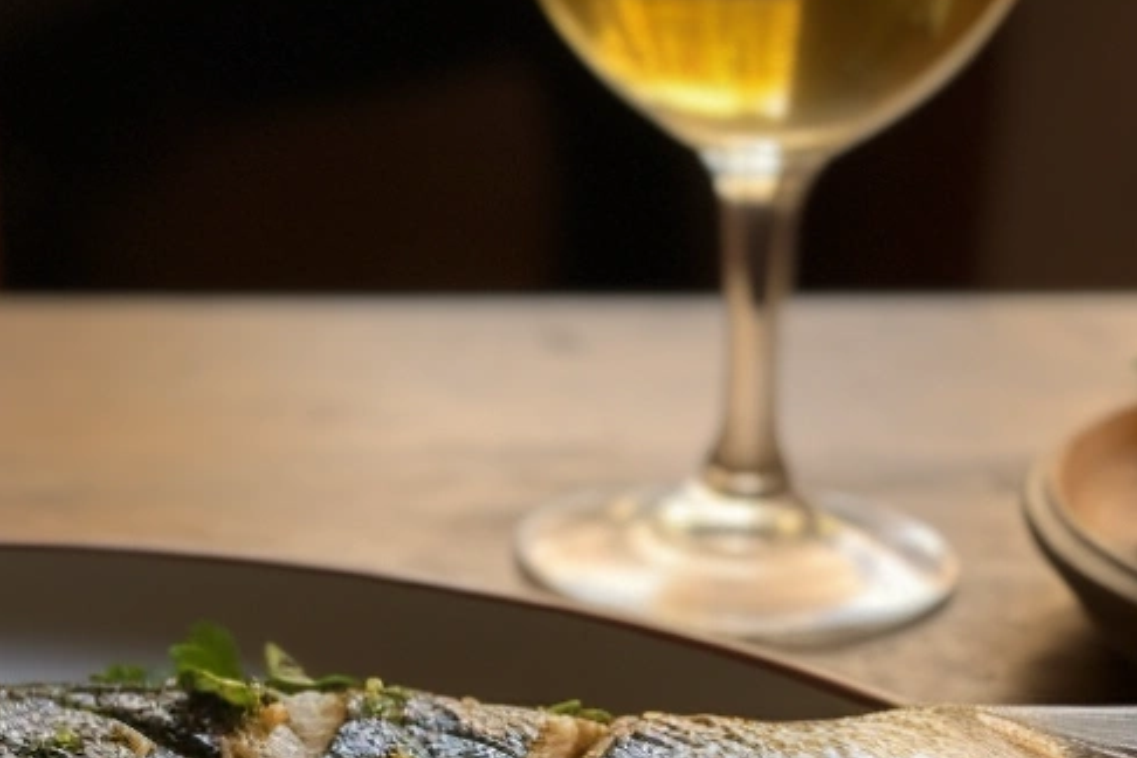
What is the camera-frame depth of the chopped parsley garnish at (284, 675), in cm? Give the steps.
Edges: (177, 642), (384, 710)
Real size parallel to the image plane ≈ 3.1 cm
Apparent size = √((384 - 177)² + (710 - 642)²) = 218 px
Focal length ≈ 6270 px
Depth = focal length · real size / apparent size = 6270 · 3.1 / 218 = 89.2 cm
